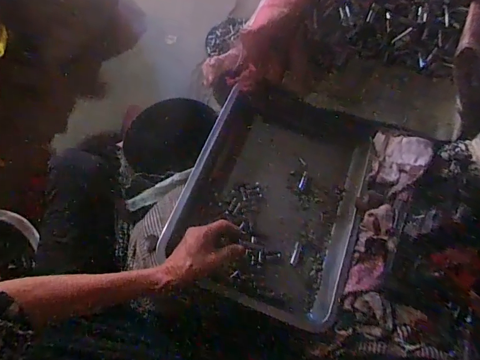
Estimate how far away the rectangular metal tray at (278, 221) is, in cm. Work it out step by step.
Endpoints: (314, 106), (236, 301)
True size ≈ 35.7 cm
Size in pixels = √((314 - 236)² + (301 - 106)²) = 210 px
Focal length ≈ 360 px
Depth = focal length · true size / size in pixels = 360 · 35.7 / 210 = 61.2 cm
